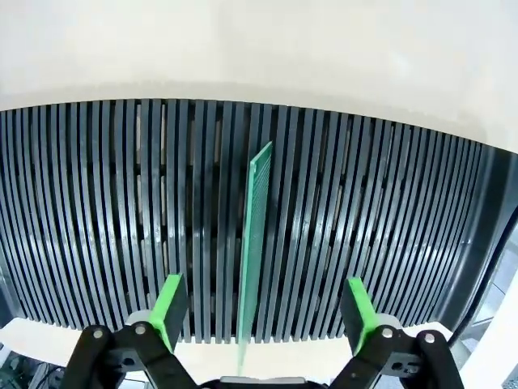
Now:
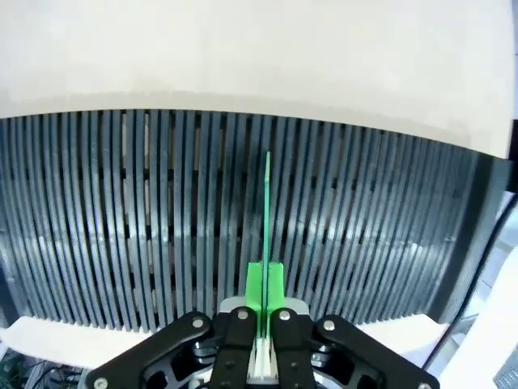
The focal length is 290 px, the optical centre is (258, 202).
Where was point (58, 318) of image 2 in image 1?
[51, 321]
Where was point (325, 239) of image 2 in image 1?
[333, 241]
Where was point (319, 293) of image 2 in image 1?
[326, 300]
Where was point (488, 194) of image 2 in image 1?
[506, 192]
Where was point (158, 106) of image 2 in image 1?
[149, 95]
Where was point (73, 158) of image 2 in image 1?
[62, 152]
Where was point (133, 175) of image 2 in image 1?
[124, 170]
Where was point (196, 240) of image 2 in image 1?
[191, 241]
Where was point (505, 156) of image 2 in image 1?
out of view
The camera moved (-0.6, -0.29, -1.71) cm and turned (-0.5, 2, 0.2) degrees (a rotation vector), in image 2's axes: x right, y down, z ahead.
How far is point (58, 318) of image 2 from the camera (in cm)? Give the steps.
In image 1: (51, 321)
Lens distortion: too large to triangulate
Depth ≈ 20.2 cm
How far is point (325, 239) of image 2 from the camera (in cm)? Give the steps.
In image 1: (333, 241)
Lens distortion: small
Corrected for the turn = (333, 241) rotated by (0.5, -2, -0.2) degrees = (322, 238)
Shift in x = 322 - 325 = -3 px, too small to triangulate
Depth ≈ 21.5 cm
